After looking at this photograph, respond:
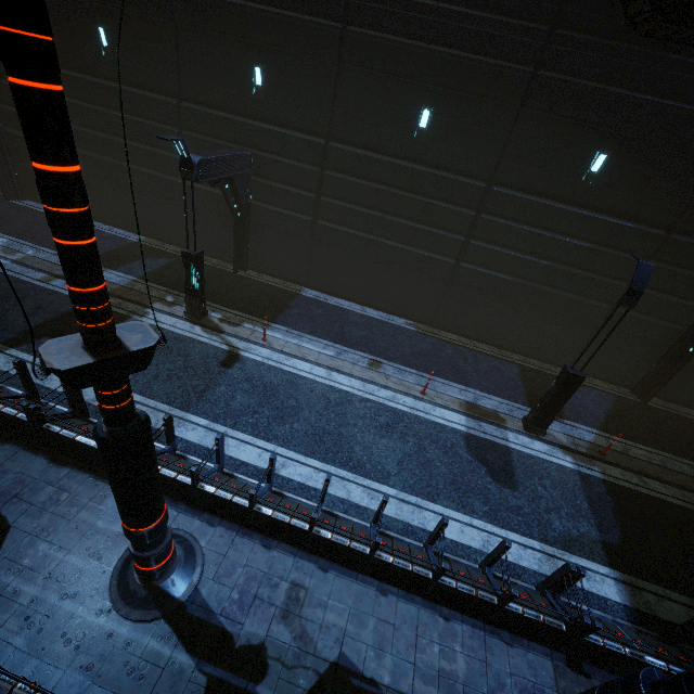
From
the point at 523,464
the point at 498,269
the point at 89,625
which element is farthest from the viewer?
the point at 498,269

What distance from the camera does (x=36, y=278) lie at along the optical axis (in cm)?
1233

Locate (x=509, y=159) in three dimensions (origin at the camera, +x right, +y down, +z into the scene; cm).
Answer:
(542, -625, 1159)

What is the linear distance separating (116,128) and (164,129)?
230 centimetres

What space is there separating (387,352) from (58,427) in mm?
9646

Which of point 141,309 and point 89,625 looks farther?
point 141,309

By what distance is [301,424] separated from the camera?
31.0 ft

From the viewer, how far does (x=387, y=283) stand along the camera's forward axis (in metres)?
15.0

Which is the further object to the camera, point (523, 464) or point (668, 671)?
point (523, 464)

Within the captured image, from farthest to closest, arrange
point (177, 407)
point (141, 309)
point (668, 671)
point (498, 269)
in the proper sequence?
1. point (498, 269)
2. point (141, 309)
3. point (177, 407)
4. point (668, 671)

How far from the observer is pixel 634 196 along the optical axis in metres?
11.2

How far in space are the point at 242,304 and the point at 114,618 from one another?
10.2 m

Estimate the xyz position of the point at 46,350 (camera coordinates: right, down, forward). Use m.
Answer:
(-2.65, 0.03, 3.05)

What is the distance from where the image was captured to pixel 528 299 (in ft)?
44.6

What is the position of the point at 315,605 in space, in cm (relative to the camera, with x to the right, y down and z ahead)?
(-57, 463, 621)

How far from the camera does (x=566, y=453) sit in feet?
35.0

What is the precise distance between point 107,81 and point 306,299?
37.0 ft

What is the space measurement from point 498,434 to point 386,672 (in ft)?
22.9

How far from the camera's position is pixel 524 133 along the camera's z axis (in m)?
11.1

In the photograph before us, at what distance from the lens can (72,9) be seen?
12617 mm

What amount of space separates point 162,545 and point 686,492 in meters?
14.1

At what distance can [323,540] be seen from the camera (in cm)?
655
